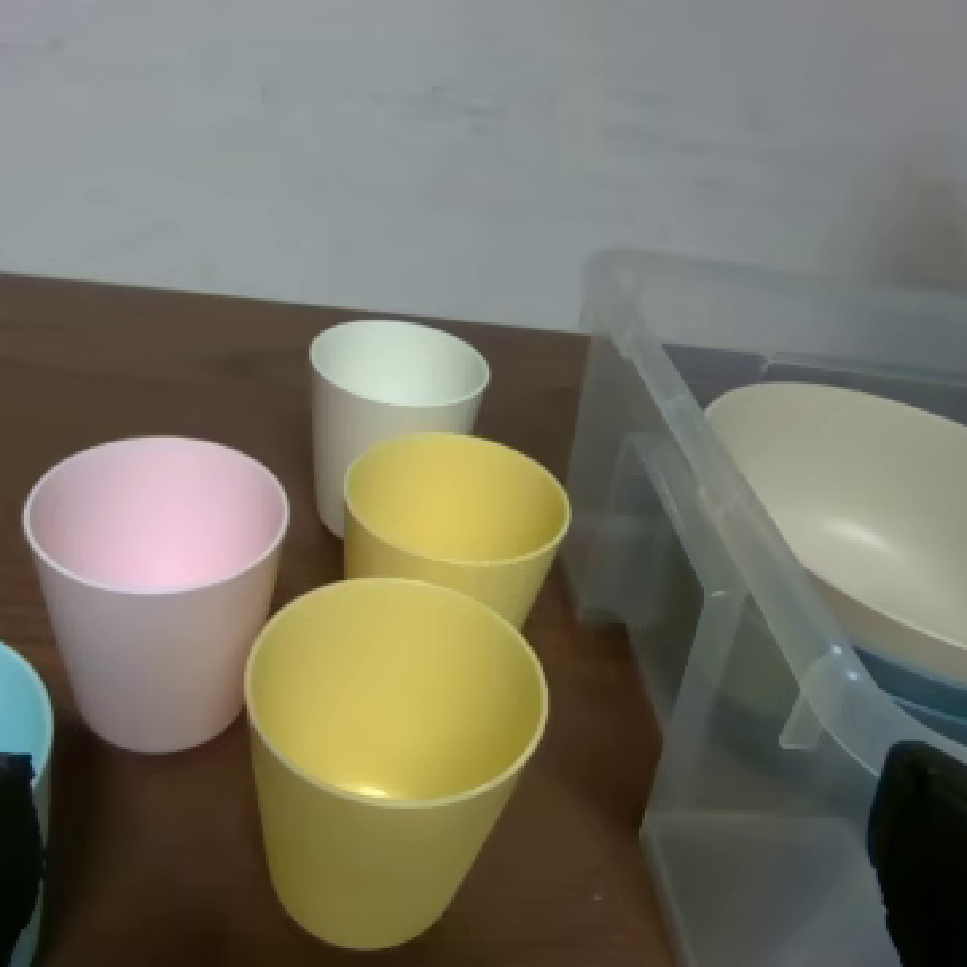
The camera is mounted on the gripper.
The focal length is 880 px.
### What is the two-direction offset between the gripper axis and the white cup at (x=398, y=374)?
left by 1.8 centimetres; down by 5.5 centimetres

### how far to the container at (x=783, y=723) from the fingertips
13.1 centimetres

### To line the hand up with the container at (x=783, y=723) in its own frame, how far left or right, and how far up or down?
right by 7.9 centimetres; down by 6.3 centimetres

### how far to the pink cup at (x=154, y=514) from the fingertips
22.2 centimetres

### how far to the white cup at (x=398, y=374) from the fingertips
30.7 centimetres

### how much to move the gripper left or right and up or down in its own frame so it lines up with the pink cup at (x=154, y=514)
left by 9.6 centimetres; down by 6.6 centimetres

